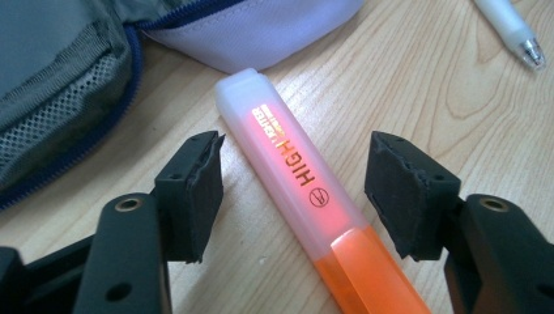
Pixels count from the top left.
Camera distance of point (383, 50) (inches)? 5.9
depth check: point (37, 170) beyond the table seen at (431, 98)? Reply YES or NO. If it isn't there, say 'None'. NO
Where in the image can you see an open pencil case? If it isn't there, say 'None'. (59, 84)
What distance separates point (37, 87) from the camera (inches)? 3.9
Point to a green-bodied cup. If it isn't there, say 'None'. None
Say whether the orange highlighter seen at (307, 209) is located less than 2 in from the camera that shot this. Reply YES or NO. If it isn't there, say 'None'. NO
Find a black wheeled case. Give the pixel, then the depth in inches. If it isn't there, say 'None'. None
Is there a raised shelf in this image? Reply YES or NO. NO
